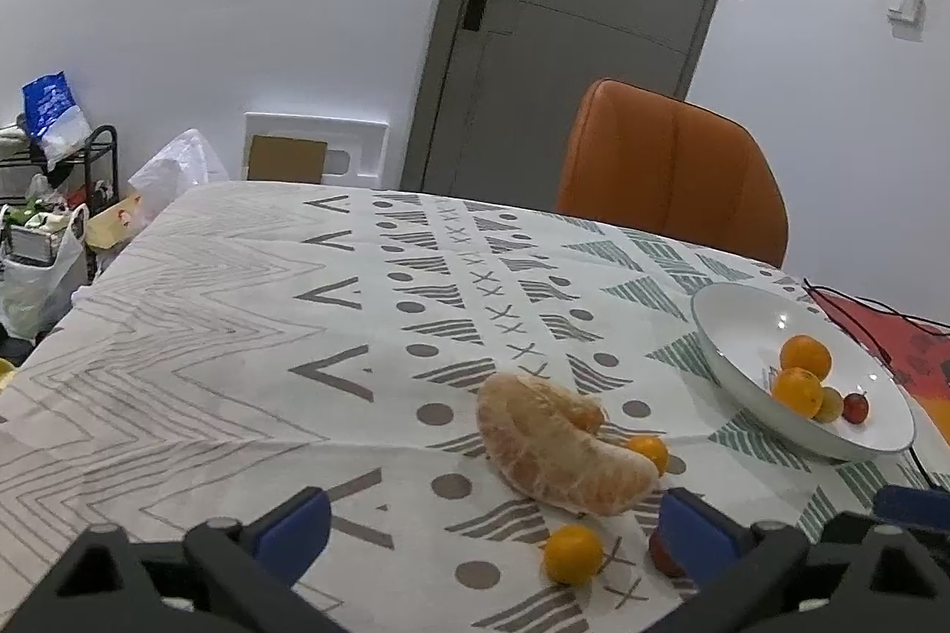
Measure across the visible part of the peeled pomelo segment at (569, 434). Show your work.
Physical size ≈ 5.2 cm
Opposite edges: (543, 503), (585, 395)
Size in the image = √((585 - 543)² + (503 - 395)²) = 116 px
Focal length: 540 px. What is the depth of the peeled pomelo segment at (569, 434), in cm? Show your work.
Distance = focal length · physical size / size in the image = 540 · 5.2 / 116 = 24.2 cm
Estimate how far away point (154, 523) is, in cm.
17.6
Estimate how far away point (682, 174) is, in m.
0.850
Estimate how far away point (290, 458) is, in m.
0.223
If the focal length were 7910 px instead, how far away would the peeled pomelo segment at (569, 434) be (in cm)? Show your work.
Distance = focal length · physical size / size in the image = 7910 · 5.2 / 116 = 354.6 cm
